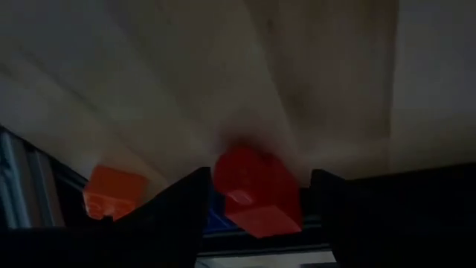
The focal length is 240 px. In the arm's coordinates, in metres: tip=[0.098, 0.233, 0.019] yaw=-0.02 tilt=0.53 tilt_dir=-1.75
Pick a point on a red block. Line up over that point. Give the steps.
Red block: pixel (253, 179)
Spot straight below the gripper: (265, 136)
Error right in the picture ≈ -0.004 m
Error up in the picture ≈ -0.008 m
Picture right, in the arm's axes = (cos(yaw), sin(yaw)) = (cos(-0.02), sin(-0.02)) = (1.000, -0.020)
Picture up, in the arm's axes = (-sin(yaw), cos(yaw)) = (0.020, 1.000)
Move = error right × picture right + error up × picture up = -0.004 × (1.000, -0.020) + (-0.008) × (0.020, 1.000) = (-0.004, -0.008) m
Goal = tip + move = (0.098, 0.233) + (-0.004, -0.008) = (0.094, 0.225) m
Distance to move = √((-0.004)² + (-0.008)²) = 0.009 m
Lined up before moving (within 0.02 m)? 0.009 < 0.02, so yes
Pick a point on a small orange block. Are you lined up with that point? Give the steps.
Small orange block: pixel (113, 190)
Spot straight below the gripper: (265, 136)
Error right in the picture ≈ -0.092 m
Error up in the picture ≈ -0.045 m
Picture right, in the arm's axes = (cos(yaw), sin(yaw)) = (cos(-0.02), sin(-0.02)) = (1.000, -0.020)
Picture up, in the arm's axes = (-sin(yaw), cos(yaw)) = (0.020, 1.000)
Move = error right × picture right + error up × picture up = -0.092 × (1.000, -0.020) + (-0.045) × (0.020, 1.000) = (-0.093, -0.043) m
Goal = tip + move = (0.098, 0.233) + (-0.093, -0.043) = (0.005, 0.190) m
Distance to move = √((-0.093)² + (-0.043)²) = 0.102 m
Lined up (within 0.02 m)? 0.102 ≥ 0.02, so no
